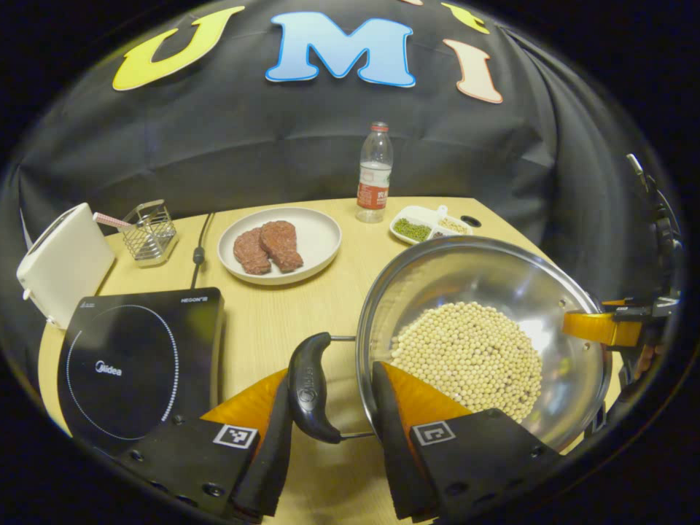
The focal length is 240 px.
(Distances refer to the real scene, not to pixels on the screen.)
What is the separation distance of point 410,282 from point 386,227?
0.907 ft

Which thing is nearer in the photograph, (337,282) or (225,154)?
(337,282)

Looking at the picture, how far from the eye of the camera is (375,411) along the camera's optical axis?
0.099 metres

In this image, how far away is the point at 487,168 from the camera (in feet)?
1.964

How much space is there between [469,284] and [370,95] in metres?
0.491

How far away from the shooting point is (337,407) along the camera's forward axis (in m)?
0.195

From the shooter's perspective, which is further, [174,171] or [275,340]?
[174,171]

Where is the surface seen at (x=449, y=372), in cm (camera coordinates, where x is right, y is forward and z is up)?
(10.0, 19.0, -12.1)

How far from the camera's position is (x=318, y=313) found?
296 mm

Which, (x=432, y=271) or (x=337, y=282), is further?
(x=337, y=282)

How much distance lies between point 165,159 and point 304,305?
0.500 m

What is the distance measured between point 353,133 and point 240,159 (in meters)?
0.271

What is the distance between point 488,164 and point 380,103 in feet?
1.362

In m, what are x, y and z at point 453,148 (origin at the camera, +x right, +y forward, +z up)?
(0.297, 0.531, 0.359)

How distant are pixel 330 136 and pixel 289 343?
1.621ft

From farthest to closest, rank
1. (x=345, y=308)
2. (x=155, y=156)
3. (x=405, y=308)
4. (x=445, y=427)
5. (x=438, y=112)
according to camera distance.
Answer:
(x=438, y=112) → (x=155, y=156) → (x=345, y=308) → (x=405, y=308) → (x=445, y=427)

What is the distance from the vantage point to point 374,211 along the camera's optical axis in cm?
46.2

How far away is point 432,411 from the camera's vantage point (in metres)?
0.082

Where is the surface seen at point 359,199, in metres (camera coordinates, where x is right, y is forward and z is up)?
(0.022, 0.459, 0.146)

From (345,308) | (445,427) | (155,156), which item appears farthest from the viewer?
(155,156)

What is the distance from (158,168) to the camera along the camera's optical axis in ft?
1.200

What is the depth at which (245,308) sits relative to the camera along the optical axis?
28.9 cm

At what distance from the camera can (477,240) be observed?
9.43 inches
